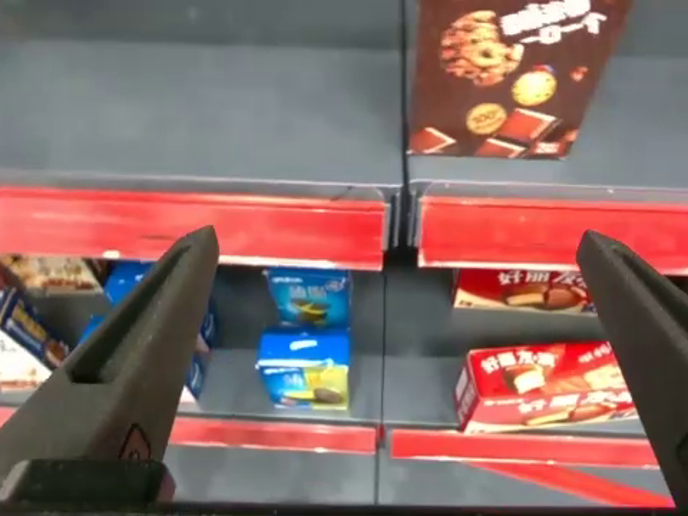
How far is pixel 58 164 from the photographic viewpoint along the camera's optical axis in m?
0.28

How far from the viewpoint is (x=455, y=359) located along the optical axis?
0.65m

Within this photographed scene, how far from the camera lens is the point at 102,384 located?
77 mm

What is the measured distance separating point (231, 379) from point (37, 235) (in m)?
0.41

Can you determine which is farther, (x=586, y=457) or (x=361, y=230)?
(x=586, y=457)

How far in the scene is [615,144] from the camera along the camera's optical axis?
0.28 m

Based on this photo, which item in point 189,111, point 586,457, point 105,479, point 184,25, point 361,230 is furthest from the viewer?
point 586,457

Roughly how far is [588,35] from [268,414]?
0.55 metres

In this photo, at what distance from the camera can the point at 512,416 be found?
0.55 metres

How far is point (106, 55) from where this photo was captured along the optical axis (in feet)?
1.15

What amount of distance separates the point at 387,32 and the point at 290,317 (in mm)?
391

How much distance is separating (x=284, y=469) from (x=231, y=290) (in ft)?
0.93

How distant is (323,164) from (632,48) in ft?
0.84

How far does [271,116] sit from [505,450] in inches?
20.69

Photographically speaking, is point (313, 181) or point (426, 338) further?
point (426, 338)

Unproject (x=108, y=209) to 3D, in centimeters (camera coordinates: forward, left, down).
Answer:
(26.6, 13.0, -2.7)

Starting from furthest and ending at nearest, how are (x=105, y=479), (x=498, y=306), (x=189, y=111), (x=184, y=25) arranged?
(x=498, y=306), (x=184, y=25), (x=189, y=111), (x=105, y=479)

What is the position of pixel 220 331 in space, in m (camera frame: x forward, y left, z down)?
(0.685, 0.177, 0.106)

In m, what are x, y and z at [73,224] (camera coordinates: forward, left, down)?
(0.272, 0.153, -0.019)

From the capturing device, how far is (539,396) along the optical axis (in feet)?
1.69

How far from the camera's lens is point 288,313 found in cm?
63.3

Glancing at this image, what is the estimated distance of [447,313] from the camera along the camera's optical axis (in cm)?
69.2
